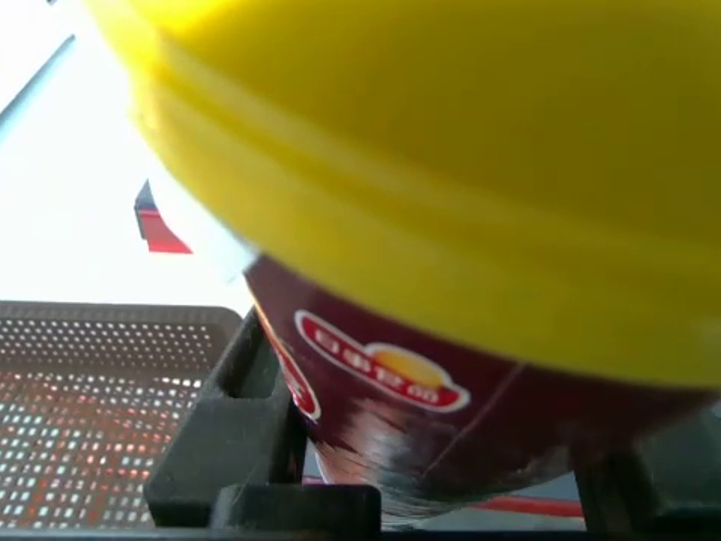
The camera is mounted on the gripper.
Roughly how far is the spot at pixel (177, 389) from the spot at pixel (129, 436) in the actual scene, in cm? Reply in plain English.
Around 5.6cm, point to point.

How far away from the viewer does the spot at pixel (259, 415) sit, in cm? Reply in plain English.
The spot at pixel (259, 415) sits about 7.8cm away.

At what distance from the camera does the spot at pixel (129, 436) appear, in cm? Reply in plain English.
45.3cm, roughly.

How far away does the spot at pixel (203, 316) sit from the point where this was shot, in cm? Reply in plain English.
That's 41.9cm.

What's the distance to the spot at pixel (283, 498) from the camera position, in cm? Reply in plain English.
I'd estimate 6.4cm.

Say the depth of the spot at pixel (177, 389). I need it in cm. Reply in plain English.
Roughly 46.9cm from the viewpoint.

What's the depth of the spot at pixel (93, 436) in this frame, in cm? Reply in plain English.
45.6cm from the camera.

Say the depth of the spot at pixel (39, 311). I need it in cm. Reply in plain English.
Approximately 43.3cm.

